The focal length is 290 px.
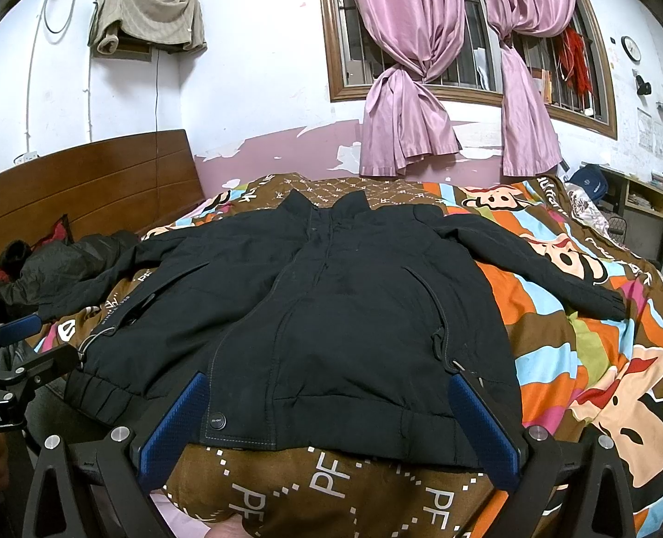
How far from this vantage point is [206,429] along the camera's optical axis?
161mm

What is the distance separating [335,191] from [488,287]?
0.94m

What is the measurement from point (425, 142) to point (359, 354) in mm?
1250

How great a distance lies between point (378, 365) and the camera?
0.20m

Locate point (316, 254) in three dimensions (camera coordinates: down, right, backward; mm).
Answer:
(-19, -20, -369)

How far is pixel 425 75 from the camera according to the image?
111.0cm

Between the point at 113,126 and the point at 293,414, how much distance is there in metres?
1.40

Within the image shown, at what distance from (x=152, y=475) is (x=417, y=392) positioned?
183 mm

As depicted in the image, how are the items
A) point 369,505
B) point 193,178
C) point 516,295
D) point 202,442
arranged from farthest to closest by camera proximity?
point 193,178 → point 516,295 → point 202,442 → point 369,505

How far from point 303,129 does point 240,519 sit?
4.941 feet

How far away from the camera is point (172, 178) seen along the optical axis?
1237 mm

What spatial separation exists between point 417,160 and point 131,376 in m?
1.34

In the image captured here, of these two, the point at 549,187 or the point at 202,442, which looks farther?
the point at 549,187

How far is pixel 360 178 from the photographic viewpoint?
1.27 m

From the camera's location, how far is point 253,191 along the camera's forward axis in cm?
113.5

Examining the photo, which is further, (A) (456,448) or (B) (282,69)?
(B) (282,69)

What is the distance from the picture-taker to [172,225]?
3.327 feet

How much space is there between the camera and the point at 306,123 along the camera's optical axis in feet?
4.33

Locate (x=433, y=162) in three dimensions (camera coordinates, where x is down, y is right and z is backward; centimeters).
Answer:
(-53.9, 50.8, -128.9)

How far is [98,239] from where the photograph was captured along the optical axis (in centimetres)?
63.0

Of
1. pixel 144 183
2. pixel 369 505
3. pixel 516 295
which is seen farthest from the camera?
pixel 144 183

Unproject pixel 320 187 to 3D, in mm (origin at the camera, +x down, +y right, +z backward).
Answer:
(-350, -46, -1185)
